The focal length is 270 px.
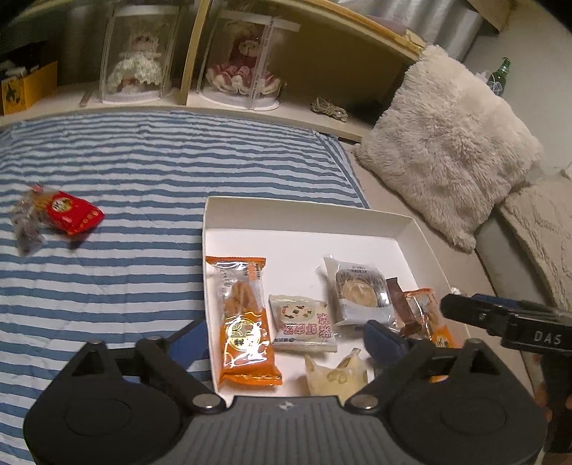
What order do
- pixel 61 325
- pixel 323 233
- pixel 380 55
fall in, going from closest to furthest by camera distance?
pixel 61 325
pixel 323 233
pixel 380 55

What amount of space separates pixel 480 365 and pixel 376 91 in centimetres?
94.1

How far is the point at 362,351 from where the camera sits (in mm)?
285

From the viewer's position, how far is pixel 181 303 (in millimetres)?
256

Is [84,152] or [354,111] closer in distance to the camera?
[84,152]

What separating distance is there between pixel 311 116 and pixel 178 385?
65.4 cm

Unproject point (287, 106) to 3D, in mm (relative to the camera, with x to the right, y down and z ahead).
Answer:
(7, -384, 587)

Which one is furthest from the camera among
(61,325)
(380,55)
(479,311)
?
(380,55)

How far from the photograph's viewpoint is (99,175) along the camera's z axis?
0.294 meters

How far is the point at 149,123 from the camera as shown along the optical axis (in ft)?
1.270

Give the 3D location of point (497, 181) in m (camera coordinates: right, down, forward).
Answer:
(0.458, -0.173, 0.421)

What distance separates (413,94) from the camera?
0.440 m

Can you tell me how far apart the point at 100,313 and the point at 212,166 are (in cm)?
26.2

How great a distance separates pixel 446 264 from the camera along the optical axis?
47.6cm

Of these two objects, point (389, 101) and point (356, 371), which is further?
point (389, 101)

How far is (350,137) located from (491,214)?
406 millimetres

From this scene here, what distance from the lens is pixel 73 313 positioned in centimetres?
19.9

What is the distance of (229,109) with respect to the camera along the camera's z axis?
47.9 centimetres

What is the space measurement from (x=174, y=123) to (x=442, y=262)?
1.895 ft

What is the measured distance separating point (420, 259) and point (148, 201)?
15.79 inches

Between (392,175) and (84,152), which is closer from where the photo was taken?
(84,152)

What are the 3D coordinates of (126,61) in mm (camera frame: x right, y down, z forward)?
(-318, -399, 347)

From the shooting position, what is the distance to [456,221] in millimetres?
491
